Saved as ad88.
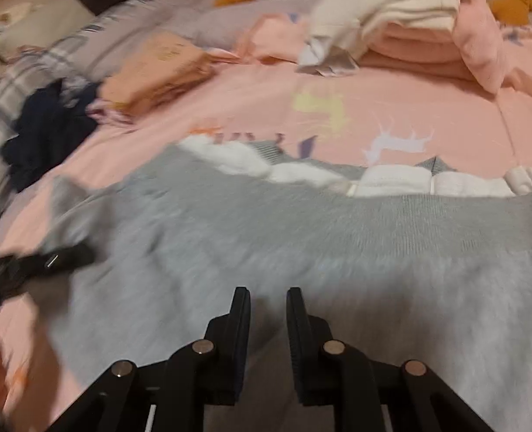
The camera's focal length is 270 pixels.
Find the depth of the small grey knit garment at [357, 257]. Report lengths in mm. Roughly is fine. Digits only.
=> 148
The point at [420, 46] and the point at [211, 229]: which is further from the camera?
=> point at [420, 46]
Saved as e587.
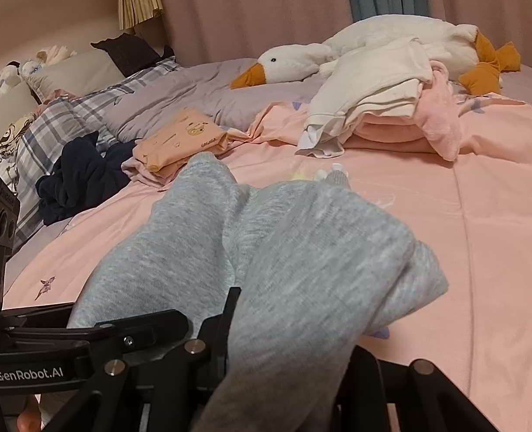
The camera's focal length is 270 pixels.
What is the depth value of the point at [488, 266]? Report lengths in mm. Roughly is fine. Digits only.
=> 201
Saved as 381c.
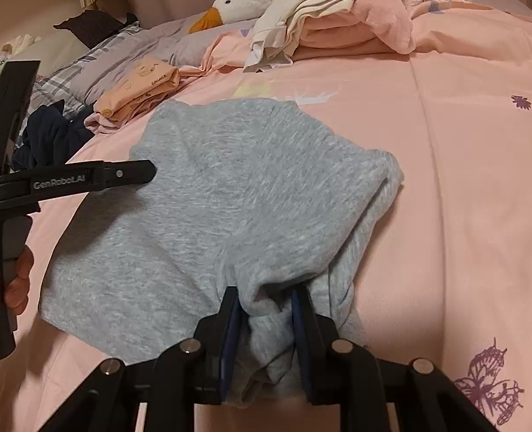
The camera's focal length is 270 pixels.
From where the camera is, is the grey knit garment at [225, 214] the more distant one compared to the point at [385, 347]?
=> Yes
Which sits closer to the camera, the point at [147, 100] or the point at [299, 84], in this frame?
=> point at [299, 84]
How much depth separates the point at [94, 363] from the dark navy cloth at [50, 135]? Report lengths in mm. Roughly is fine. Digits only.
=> 294
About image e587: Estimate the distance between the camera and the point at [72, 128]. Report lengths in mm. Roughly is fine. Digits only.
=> 670
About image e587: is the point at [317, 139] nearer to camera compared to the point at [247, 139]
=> Yes
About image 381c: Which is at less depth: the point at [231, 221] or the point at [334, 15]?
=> point at [231, 221]
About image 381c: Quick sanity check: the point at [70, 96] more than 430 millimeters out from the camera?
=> Yes
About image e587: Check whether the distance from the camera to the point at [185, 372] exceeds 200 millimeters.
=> No
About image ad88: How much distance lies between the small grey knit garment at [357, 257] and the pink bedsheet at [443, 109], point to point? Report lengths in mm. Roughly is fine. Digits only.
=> 210
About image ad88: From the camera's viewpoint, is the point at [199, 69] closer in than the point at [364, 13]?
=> No
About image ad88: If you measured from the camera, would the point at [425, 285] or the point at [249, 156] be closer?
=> point at [425, 285]
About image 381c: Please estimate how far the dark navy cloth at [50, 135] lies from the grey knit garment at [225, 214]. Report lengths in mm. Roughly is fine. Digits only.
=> 557
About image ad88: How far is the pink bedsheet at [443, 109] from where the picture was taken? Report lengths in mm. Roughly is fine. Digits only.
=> 224
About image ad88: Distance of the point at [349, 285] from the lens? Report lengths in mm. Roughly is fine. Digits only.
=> 137
